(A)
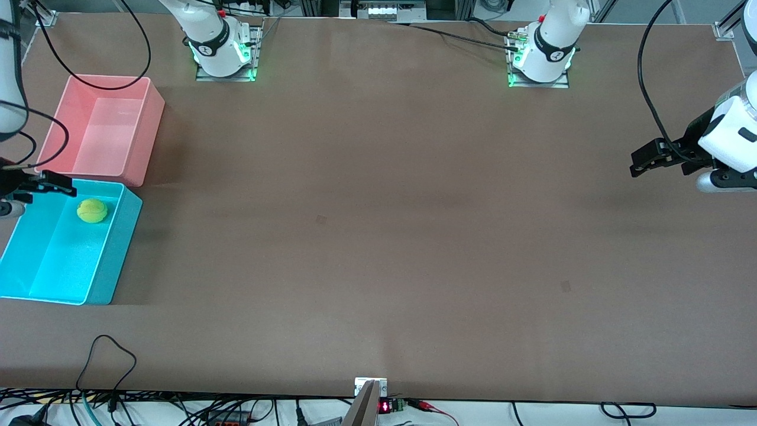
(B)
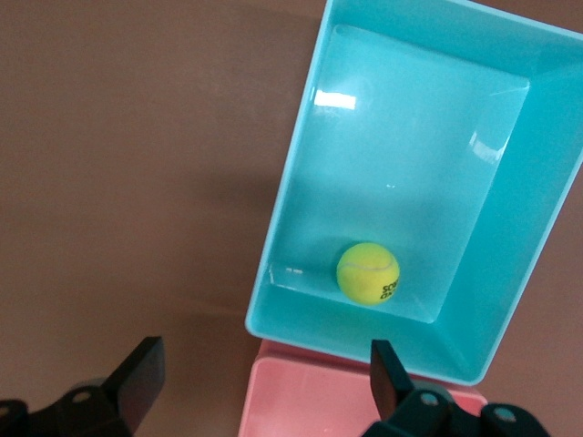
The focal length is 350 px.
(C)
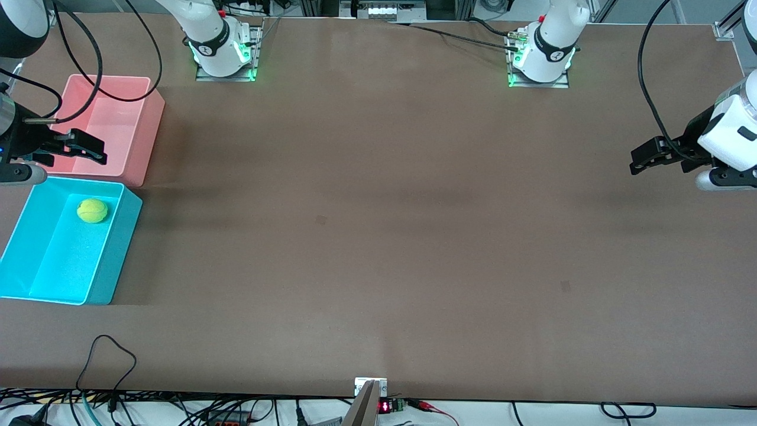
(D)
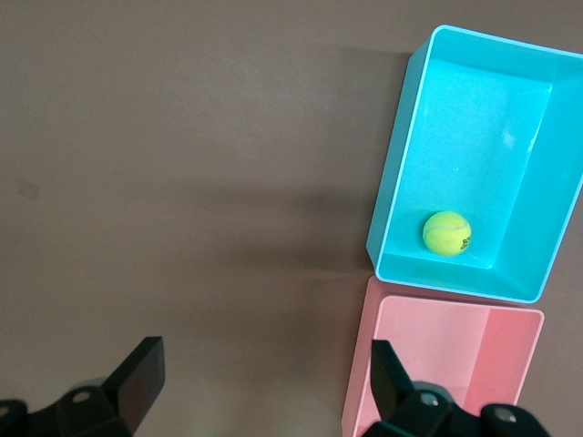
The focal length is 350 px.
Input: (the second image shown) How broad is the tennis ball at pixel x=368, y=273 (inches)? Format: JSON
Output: {"value_in": 2.6}
